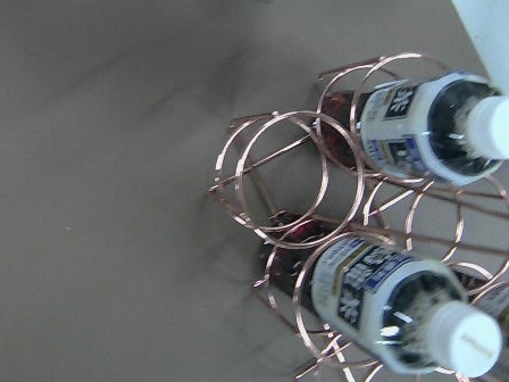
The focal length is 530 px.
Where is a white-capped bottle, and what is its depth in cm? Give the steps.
Pixel: (398, 301)
Edge pixels: (373, 354), (441, 263)
Size in pixels = √((441 − 373)² + (354 − 263)²) = 114 px
Physical size ≈ 6.4 cm
Distance = focal length × physical size ÷ size in pixels = 530 × 6.4 ÷ 114 = 29.8 cm
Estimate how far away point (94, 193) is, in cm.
42.0
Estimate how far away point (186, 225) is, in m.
0.430
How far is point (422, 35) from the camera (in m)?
0.464
